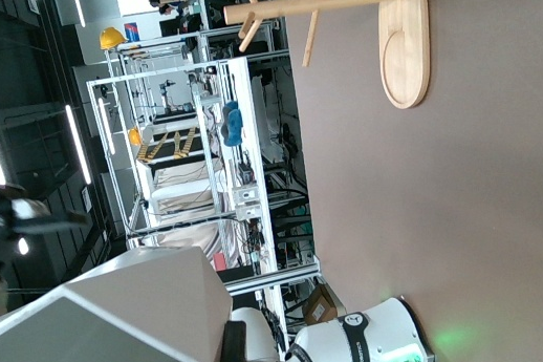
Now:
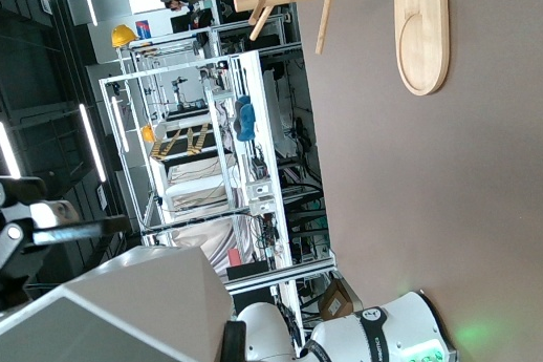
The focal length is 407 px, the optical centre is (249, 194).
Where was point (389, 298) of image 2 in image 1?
[371, 304]
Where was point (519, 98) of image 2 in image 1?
[493, 115]
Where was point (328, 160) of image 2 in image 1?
[314, 167]
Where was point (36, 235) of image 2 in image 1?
moved
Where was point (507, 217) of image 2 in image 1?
[482, 227]
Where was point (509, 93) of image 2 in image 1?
[484, 110]
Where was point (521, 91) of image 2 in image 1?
[495, 109]
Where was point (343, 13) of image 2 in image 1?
[330, 25]
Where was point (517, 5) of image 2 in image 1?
[491, 29]
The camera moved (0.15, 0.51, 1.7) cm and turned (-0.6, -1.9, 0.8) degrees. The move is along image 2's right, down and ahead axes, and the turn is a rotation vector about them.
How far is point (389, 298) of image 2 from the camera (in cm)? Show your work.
Same point in image 1: (371, 304)
Lens distortion: small
Corrected for the turn = (371, 304) rotated by (0.6, 1.9, -0.8) degrees = (387, 299)
Parallax in x = 387 - 389 = -2 px, too small to triangulate
Depth ≈ 109.6 cm
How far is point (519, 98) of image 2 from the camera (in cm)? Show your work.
Same point in image 1: (493, 115)
Lens distortion: small
Corrected for the turn = (493, 115) rotated by (0.6, 1.9, -0.8) degrees = (511, 105)
Parallax in x = 511 - 519 = -8 px, too small to triangulate
Depth ≈ 48.9 cm
